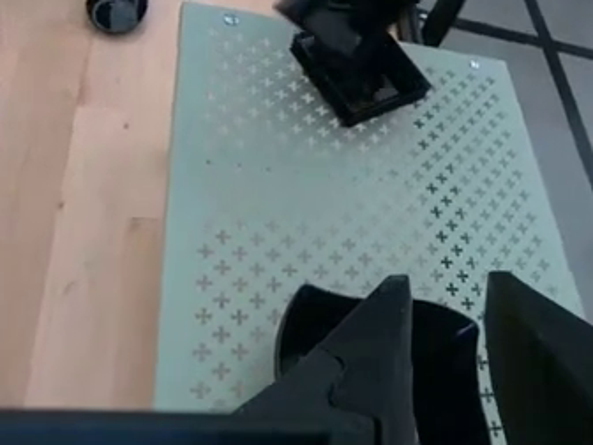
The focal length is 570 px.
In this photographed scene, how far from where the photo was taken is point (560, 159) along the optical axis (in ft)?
5.949

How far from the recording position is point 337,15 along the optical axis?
0.326 meters

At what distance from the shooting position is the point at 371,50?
328 millimetres

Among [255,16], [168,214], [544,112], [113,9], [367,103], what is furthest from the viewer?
[544,112]

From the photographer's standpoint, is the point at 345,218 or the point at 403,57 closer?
the point at 345,218

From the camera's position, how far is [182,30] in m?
0.342

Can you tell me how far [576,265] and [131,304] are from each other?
1525 mm

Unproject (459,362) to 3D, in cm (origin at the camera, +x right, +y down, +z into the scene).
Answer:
(7.2, 6.1, 24.5)

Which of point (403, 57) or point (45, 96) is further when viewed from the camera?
point (45, 96)

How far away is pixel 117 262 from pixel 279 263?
184 mm

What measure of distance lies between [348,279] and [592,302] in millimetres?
1525

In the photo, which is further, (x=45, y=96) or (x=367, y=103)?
(x=45, y=96)

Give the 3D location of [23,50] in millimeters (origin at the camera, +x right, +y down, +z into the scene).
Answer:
(-219, -141, 497)

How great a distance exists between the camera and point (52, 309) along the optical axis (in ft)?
1.324

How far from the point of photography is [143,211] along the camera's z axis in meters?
0.452

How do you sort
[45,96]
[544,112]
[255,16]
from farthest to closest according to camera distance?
[544,112] → [45,96] → [255,16]

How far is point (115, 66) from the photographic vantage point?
0.511 m

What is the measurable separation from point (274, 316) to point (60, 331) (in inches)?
7.46

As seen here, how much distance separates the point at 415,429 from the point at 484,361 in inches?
2.26

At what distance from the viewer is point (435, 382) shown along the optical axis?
25.3 cm

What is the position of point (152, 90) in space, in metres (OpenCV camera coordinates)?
(-0.120, -0.113, 0.507)

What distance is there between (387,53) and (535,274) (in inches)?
6.18

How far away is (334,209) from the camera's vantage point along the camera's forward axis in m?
0.309
